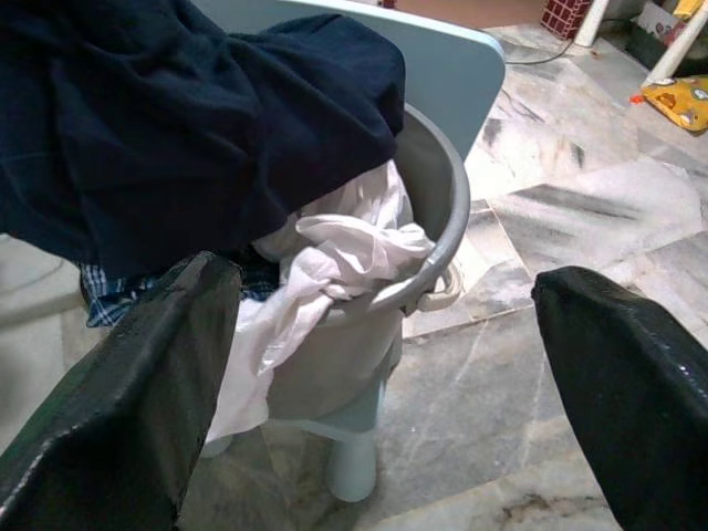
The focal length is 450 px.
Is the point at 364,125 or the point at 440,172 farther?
the point at 440,172

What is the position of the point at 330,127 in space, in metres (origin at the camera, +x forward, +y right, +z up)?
(0.310, -0.014, 0.092)

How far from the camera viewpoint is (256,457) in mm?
794

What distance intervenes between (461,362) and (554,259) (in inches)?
15.93

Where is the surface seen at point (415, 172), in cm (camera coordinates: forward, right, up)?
(46.0, 6.5, 9.2)

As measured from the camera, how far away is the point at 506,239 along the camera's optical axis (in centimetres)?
115.8

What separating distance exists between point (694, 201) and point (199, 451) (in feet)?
5.283

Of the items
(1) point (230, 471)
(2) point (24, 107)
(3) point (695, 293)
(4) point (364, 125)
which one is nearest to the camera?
(2) point (24, 107)

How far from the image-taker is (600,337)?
76mm

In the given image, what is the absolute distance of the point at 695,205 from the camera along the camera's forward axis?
1300 mm

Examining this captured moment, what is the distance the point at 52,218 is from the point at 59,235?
0.039ft

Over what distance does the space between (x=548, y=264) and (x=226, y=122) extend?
102.2 centimetres

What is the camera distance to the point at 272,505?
2.459 feet

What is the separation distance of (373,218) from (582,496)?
2.384 feet

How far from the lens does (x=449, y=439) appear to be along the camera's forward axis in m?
0.836

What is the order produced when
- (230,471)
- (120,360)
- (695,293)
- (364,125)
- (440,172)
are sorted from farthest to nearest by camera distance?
(695,293), (230,471), (440,172), (364,125), (120,360)

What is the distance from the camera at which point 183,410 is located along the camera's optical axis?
71 mm

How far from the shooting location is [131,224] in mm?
277

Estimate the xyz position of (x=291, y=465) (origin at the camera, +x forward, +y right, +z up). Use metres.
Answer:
(0.790, -0.104, -0.354)

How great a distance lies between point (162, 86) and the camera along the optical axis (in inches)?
10.07

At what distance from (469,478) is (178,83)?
784mm

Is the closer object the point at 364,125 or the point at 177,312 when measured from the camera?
the point at 177,312

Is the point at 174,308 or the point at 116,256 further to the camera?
the point at 116,256
